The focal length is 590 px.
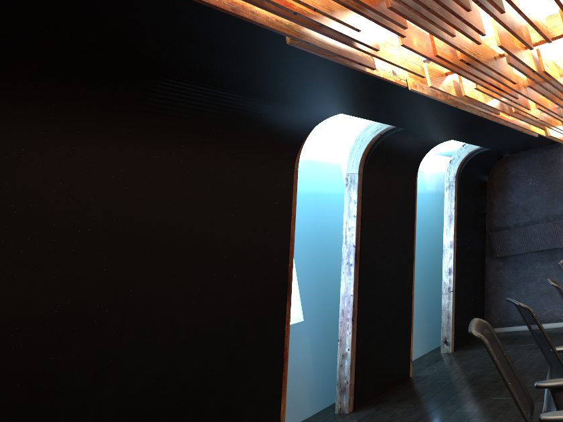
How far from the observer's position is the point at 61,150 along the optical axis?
381 cm

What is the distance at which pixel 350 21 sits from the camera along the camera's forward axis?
3166 millimetres

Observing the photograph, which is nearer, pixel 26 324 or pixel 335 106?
pixel 26 324

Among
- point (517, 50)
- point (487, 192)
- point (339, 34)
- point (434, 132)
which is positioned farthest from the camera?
point (487, 192)

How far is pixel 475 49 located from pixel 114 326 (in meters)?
3.24

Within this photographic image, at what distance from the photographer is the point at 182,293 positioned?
4815 millimetres

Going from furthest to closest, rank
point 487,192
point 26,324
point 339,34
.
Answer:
point 487,192 → point 26,324 → point 339,34

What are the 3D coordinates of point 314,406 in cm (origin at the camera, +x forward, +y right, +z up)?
(747, 40, -230)

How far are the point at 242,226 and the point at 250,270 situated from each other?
1.40 ft

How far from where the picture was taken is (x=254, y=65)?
3.91 meters

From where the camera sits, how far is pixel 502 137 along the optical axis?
8463mm

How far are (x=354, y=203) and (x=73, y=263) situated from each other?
3825 mm

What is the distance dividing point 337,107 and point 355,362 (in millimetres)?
3330

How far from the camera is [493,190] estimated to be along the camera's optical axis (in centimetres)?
1095

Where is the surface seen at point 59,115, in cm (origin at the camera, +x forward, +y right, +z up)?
(370, -140, 60)

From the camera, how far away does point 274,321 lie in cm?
584

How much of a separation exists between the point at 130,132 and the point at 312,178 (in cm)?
450

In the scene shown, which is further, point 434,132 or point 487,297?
point 487,297

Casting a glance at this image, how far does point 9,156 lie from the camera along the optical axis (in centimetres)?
354

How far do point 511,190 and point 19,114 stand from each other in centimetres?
928

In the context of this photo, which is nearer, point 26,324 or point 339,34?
point 339,34

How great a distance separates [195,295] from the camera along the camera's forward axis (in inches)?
194

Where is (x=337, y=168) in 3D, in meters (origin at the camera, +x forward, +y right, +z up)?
(9.05, 0.87, 0.66)
